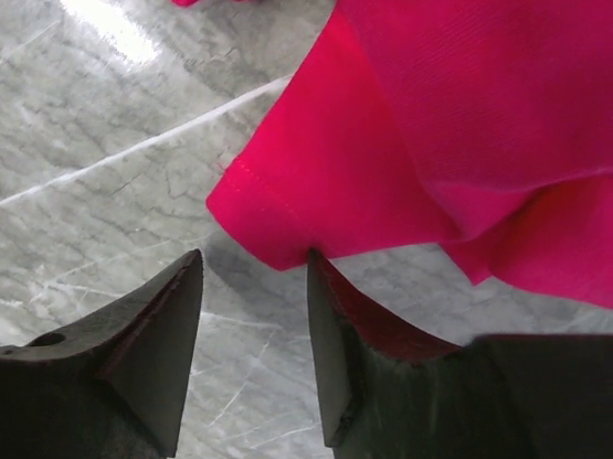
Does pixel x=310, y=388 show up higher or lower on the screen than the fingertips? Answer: lower
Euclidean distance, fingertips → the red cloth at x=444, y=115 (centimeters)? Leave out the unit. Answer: 8.9
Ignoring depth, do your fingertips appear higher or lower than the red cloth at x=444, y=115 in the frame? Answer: lower
